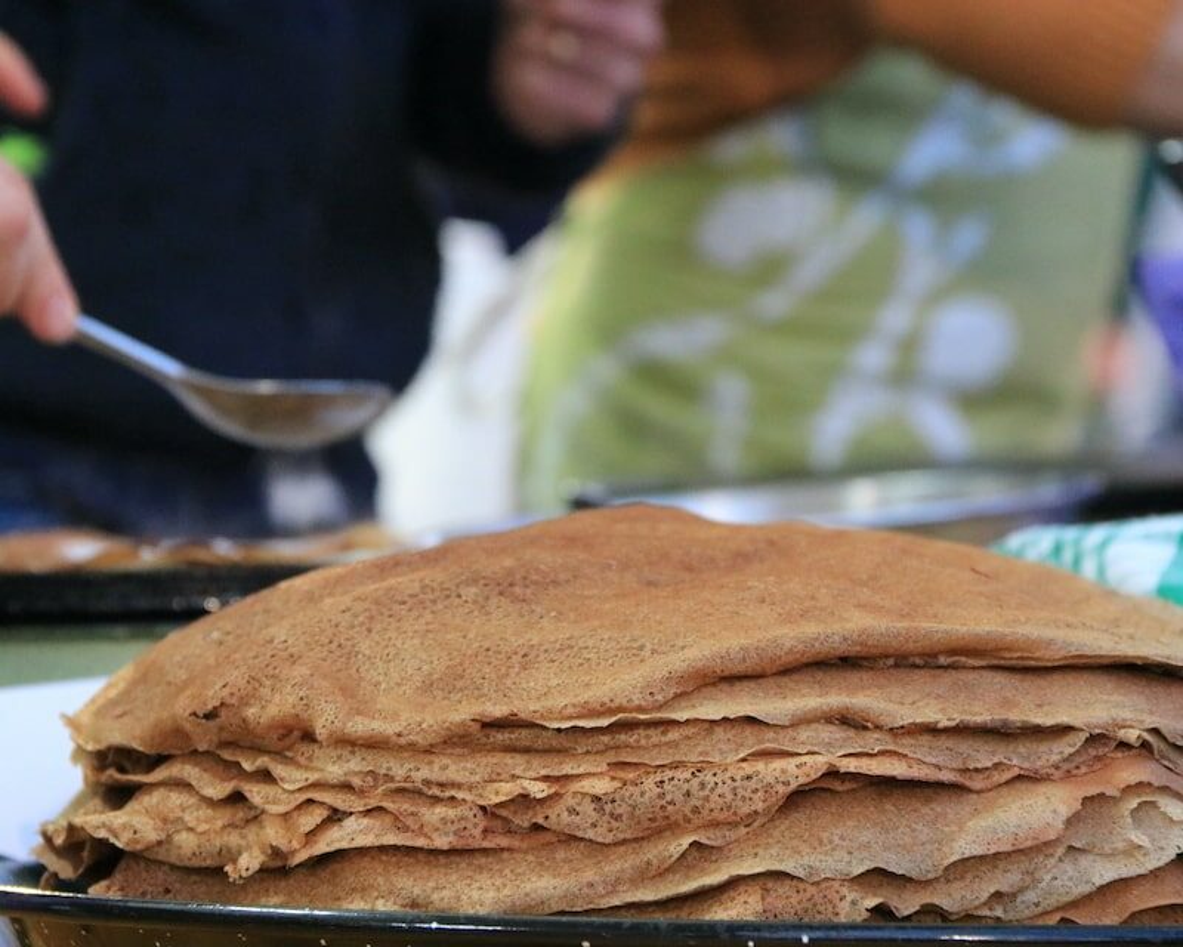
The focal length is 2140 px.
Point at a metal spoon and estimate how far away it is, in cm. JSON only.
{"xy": [249, 395], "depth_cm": 81.2}
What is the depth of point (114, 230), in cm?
98.4
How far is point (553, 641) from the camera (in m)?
0.54
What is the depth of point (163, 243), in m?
1.00
